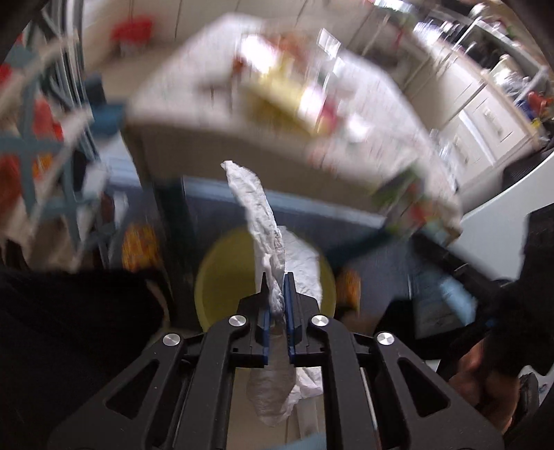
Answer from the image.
From the look of it, the spot at x=318, y=185 is 218 millimetres from the camera.
The camera sees the spot at x=368, y=69 at a depth of 480 millimetres.
Measured point to point, the spot at x=387, y=237 and the spot at x=318, y=185 are 324 millimetres apart.
